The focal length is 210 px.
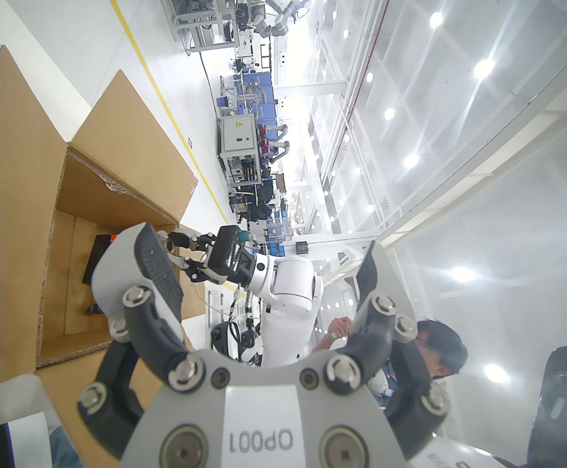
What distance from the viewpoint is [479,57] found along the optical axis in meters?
2.51

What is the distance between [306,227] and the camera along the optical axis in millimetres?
7492

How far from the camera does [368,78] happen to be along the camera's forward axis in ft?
16.89

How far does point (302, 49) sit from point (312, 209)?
497.0 centimetres

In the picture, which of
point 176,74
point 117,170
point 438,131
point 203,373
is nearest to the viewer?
point 203,373

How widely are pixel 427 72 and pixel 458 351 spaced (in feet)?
16.04

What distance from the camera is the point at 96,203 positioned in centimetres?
34.3

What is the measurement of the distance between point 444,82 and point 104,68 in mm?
4622

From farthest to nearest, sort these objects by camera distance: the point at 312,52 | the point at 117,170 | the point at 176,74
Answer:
the point at 312,52
the point at 176,74
the point at 117,170

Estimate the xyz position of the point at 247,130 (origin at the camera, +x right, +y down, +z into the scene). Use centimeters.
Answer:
(-47.3, -211.2, 436.3)

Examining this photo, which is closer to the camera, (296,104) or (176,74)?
(176,74)

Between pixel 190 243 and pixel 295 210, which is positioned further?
pixel 295 210

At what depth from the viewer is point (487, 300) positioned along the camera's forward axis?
2.89 meters

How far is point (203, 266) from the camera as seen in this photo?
35.0cm

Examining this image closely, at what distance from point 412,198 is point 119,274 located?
5127 mm

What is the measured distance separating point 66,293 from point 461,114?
460.8 centimetres

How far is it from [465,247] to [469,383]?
222.7cm

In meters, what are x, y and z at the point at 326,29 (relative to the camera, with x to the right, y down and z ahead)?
(1.717, -6.151, 6.049)

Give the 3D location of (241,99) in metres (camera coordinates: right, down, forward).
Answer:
(-0.703, -3.279, 5.126)

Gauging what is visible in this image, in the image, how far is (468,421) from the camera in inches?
118.37

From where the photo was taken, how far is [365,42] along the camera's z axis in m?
4.75

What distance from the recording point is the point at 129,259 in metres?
0.09

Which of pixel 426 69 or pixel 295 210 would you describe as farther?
pixel 295 210
